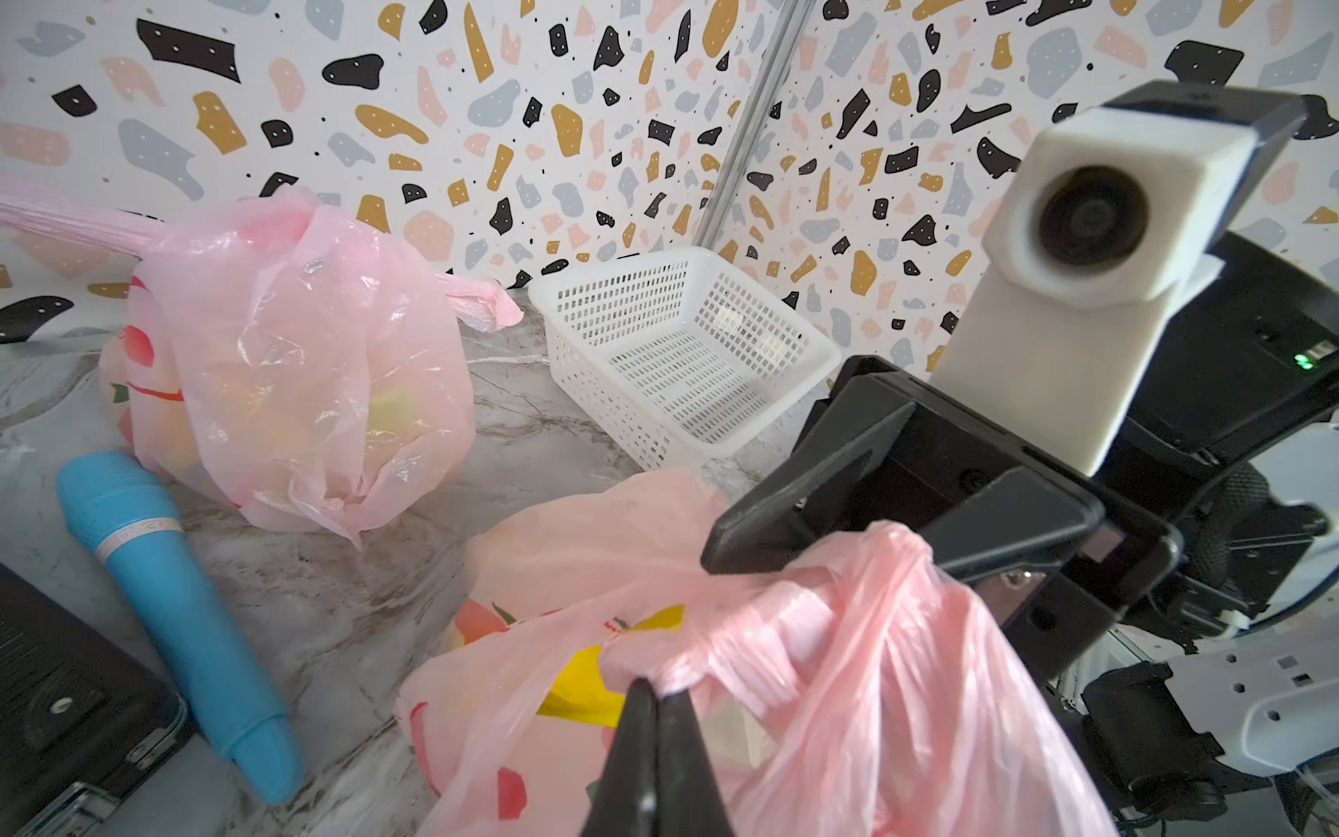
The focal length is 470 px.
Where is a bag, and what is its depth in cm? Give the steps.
Location: (286, 373)
Endpoints: (156, 471), (297, 187)
Apparent span = √((297 - 156)² + (471 - 187)²) = 317 px
Physical span ≈ 19.2 cm
Depth = focal length · physical span / apparent span = 470 · 19.2 / 317 = 28.5 cm
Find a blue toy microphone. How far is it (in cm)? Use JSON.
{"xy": [123, 521], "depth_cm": 27.6}
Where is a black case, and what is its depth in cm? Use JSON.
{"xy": [109, 727], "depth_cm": 20.5}
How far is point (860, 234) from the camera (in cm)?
71.4
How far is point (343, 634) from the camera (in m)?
0.313
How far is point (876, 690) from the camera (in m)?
0.087
